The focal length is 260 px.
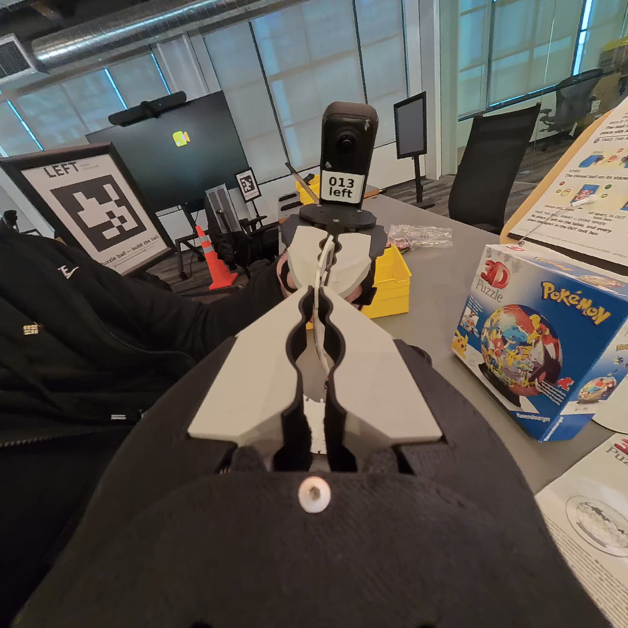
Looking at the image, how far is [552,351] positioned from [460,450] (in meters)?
0.34

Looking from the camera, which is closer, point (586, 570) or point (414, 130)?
point (586, 570)

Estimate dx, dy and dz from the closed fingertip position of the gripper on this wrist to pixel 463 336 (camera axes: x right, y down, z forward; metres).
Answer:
(0.255, 0.053, 0.297)

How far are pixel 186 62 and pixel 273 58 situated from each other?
1282mm

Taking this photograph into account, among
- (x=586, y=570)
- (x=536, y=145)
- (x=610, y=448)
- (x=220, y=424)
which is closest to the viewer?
(x=220, y=424)

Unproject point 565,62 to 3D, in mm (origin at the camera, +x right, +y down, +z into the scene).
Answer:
(3931, -3926, 4115)

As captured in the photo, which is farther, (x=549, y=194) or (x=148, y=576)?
(x=549, y=194)

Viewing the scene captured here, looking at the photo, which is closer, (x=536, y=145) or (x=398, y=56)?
(x=398, y=56)

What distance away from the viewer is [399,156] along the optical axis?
1810mm

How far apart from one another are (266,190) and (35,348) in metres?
5.10

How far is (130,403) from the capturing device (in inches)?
13.39

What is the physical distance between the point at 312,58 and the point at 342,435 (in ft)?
18.57

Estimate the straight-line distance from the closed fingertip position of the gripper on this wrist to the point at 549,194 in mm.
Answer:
483

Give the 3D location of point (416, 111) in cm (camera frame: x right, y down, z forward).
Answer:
(61.6, -121.9, 158.7)

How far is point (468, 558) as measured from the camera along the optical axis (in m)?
0.04

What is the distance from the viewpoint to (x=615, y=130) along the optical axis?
0.36 m

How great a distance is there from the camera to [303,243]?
0.20 meters

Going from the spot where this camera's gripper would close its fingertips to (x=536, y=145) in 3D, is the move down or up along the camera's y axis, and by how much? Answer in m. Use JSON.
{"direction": "up", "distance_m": 2.845}

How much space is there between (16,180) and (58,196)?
0.07m

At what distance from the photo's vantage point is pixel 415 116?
1605 mm

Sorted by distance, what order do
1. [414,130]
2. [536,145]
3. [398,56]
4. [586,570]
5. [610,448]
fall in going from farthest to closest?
[536,145] → [398,56] → [414,130] → [610,448] → [586,570]

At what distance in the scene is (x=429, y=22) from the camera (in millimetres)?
3819

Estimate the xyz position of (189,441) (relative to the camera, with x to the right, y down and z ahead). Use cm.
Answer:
(-3.0, 3.0, 6.2)

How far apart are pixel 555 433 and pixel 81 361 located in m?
0.59

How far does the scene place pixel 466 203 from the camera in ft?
4.40

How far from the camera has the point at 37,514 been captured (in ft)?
0.79

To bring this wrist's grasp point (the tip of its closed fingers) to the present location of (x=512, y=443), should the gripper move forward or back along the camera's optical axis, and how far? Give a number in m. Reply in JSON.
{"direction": "forward", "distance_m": 0.190}
